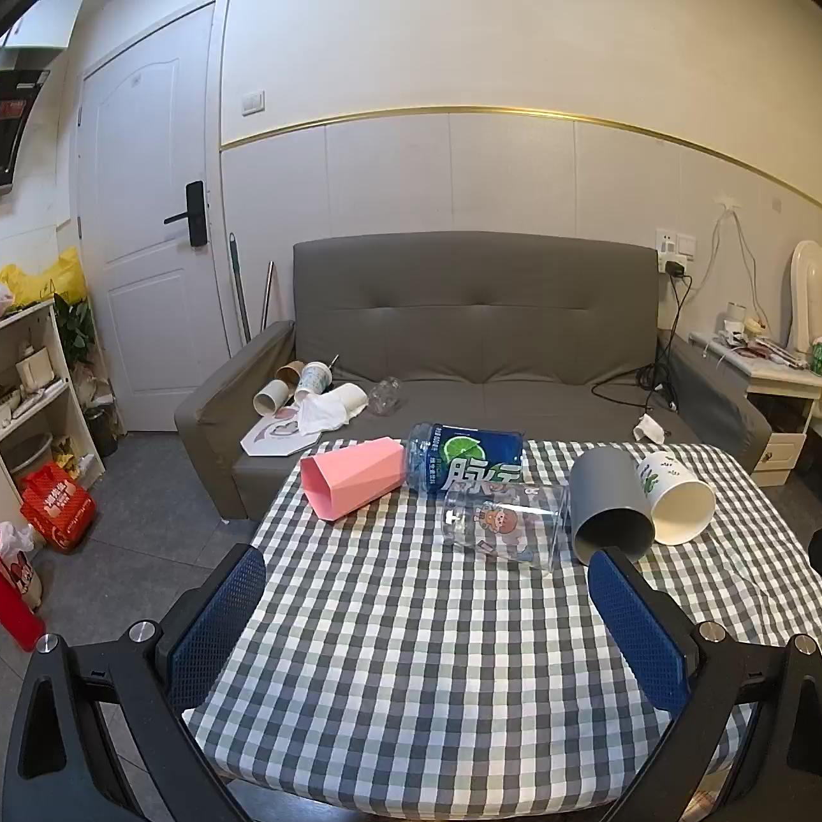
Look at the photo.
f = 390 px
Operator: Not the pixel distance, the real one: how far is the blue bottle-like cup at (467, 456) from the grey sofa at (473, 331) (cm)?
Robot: Around 81.9 cm
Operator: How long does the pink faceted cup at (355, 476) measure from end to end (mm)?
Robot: Around 102 mm
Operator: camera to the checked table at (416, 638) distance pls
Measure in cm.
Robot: Around 25.0 cm
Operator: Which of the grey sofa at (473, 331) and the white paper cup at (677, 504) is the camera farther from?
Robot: The grey sofa
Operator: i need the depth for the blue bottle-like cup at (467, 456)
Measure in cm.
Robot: Around 34.9 cm
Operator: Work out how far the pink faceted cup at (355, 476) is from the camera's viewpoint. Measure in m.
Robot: Around 0.342 m
